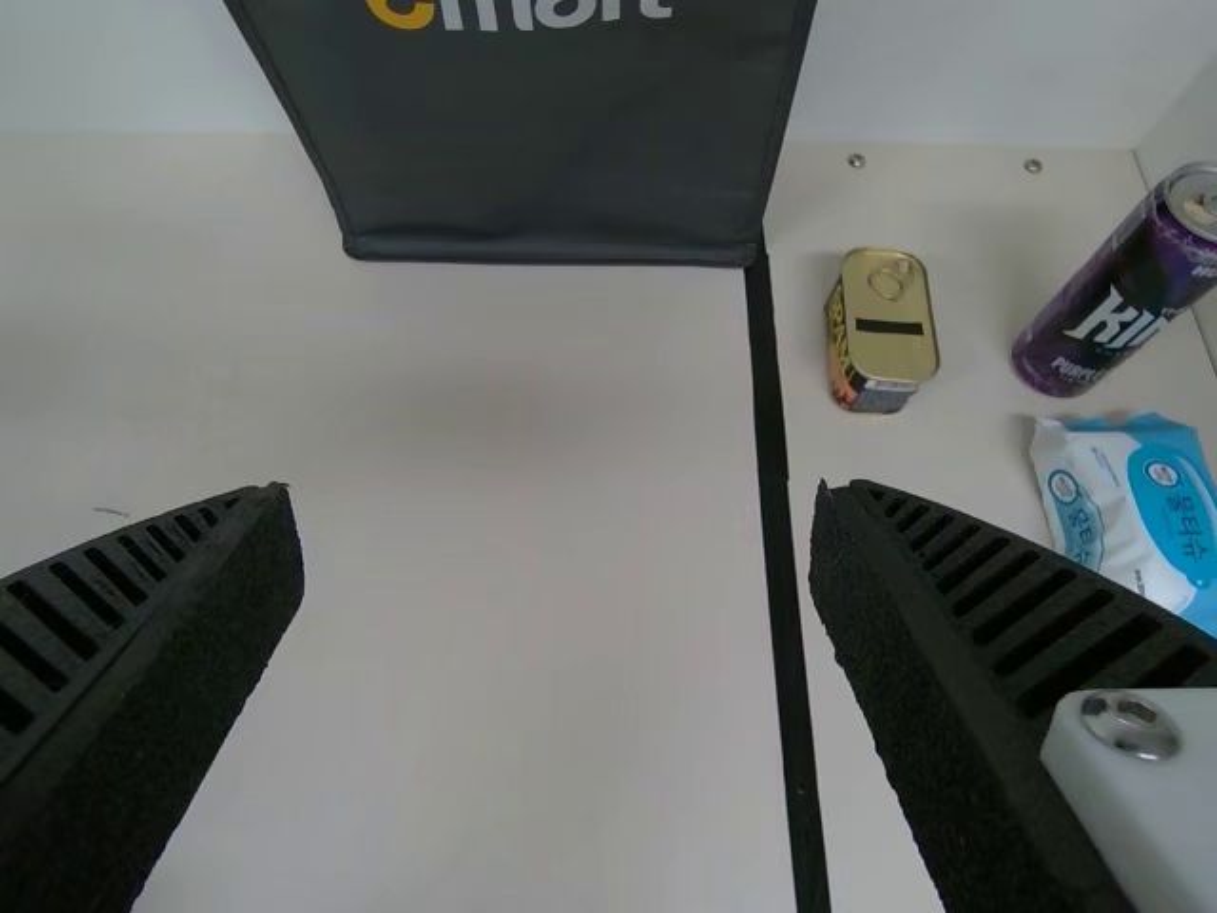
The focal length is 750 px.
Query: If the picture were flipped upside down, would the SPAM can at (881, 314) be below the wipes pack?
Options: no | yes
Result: yes
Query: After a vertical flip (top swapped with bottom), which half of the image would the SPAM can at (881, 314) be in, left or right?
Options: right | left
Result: right
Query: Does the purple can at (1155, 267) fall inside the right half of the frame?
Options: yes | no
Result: yes
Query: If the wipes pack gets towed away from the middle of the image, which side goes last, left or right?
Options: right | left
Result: left
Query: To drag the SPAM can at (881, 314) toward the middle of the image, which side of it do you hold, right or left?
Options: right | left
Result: left
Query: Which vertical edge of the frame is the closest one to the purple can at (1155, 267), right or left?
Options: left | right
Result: right
